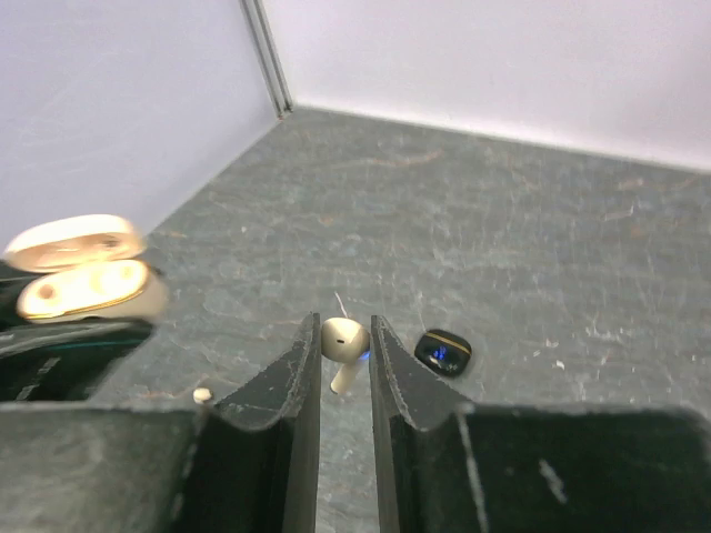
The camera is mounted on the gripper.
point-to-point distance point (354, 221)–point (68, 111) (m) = 0.430
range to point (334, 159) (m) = 0.722
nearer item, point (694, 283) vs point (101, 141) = point (694, 283)
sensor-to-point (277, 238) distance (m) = 0.615
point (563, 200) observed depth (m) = 0.564
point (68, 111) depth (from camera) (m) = 0.602
